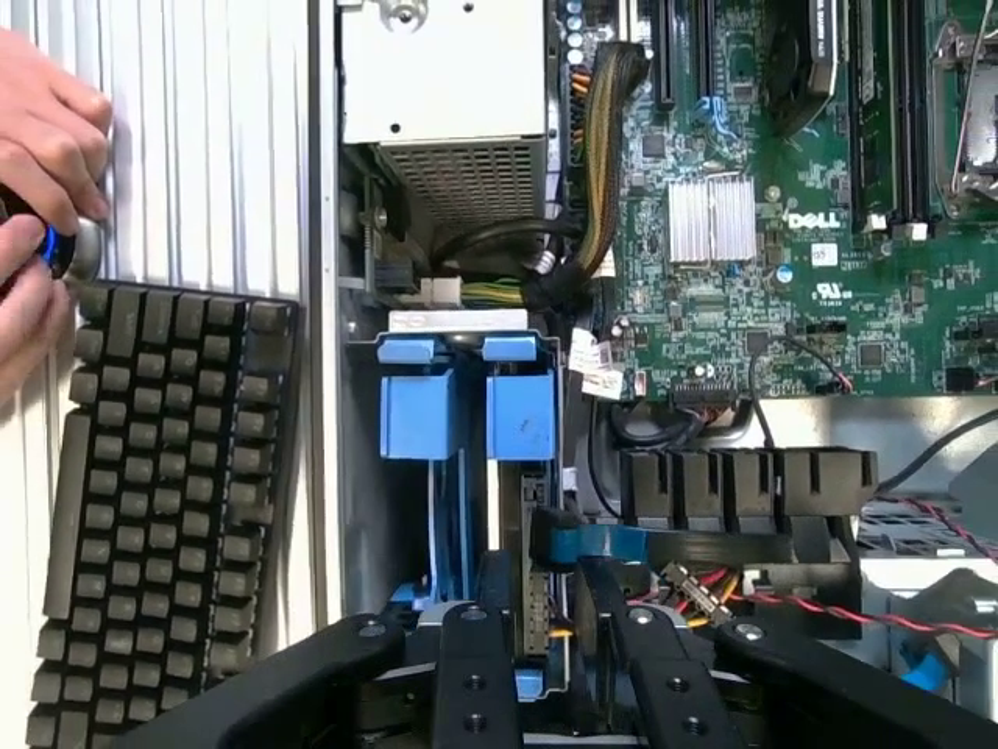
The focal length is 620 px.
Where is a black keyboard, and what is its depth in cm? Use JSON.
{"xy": [175, 461], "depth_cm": 33.3}
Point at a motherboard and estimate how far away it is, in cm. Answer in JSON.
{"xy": [777, 219], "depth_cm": 32.4}
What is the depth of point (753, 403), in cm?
30.1
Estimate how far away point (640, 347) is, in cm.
32.9
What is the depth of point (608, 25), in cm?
32.9
